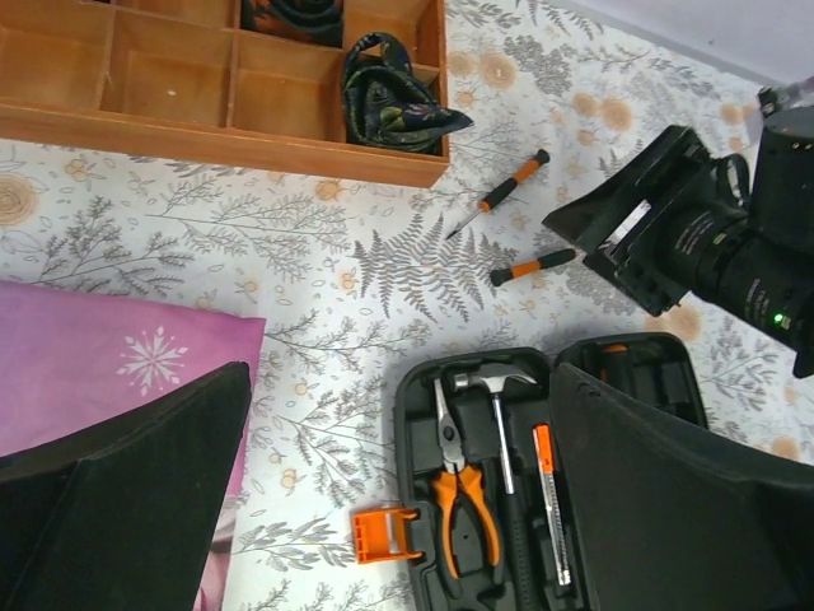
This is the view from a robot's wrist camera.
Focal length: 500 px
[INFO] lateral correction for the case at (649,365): Right.
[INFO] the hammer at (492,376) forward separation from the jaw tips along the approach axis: 141 mm.
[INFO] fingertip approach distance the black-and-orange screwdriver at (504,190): 304 mm.
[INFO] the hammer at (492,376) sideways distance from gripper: Right 73 mm.
